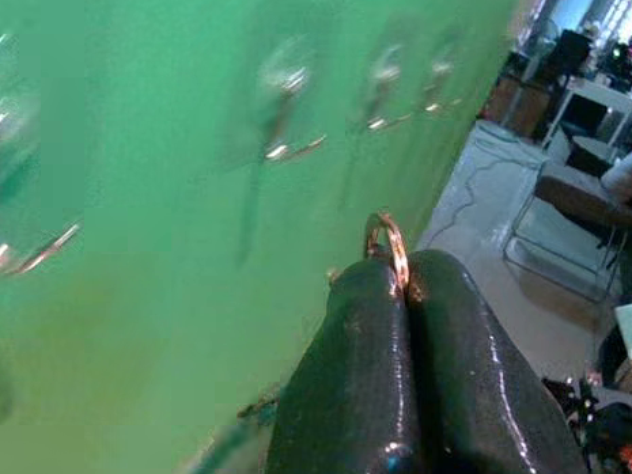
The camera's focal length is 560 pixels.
Checking: how far is the spot at pixel (540,432) from my camera right now? A rough figure will do.
60 mm
Not the pixel distance, the real one: how far is the spot at pixel (540,432) from the spot at pixel (307,386)? A rough figure will do.
27 mm
Where along the depth axis is the spot at pixel (430,371), counting from the camera? A rough figure will do.
68 mm
Please report the distance between the lens and the spot at pixel (307,386). A rough figure will do.
66 mm
In three-dimensional space, how far apart are the spot at pixel (378,348) and the spot at pixel (332,402)? A rough figure will do.
9 mm
